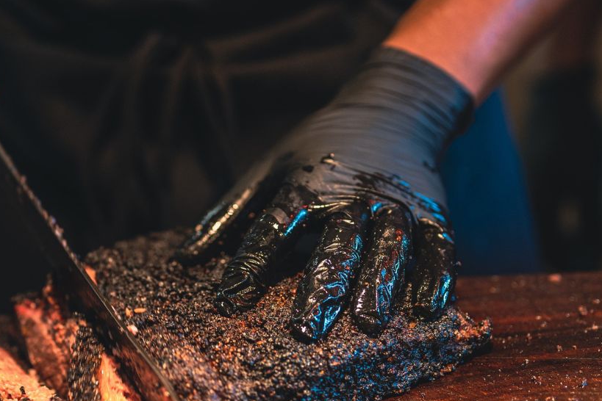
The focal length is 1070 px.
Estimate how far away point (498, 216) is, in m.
0.80
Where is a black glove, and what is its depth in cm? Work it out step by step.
Location: (351, 201)
Opposite edges: (232, 313), (446, 74)
Size in the image = √((446 − 232)² + (313 − 74)²) = 321 px
Physical size ≈ 19.7 cm
Depth = focal length × physical size ÷ size in the image = 1070 × 19.7 ÷ 321 = 65.7 cm
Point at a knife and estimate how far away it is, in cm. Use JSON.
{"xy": [54, 242], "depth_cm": 65.4}
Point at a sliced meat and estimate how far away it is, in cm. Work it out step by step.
Location: (238, 355)
Opposite edges: (25, 336), (486, 345)
Size in the image = √((486 − 25)² + (345 − 336)²) = 461 px
Physical size ≈ 25.6 cm
Depth = focal length × physical size ÷ size in the image = 1070 × 25.6 ÷ 461 = 59.4 cm
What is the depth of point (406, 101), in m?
0.71
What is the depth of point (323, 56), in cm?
78.2
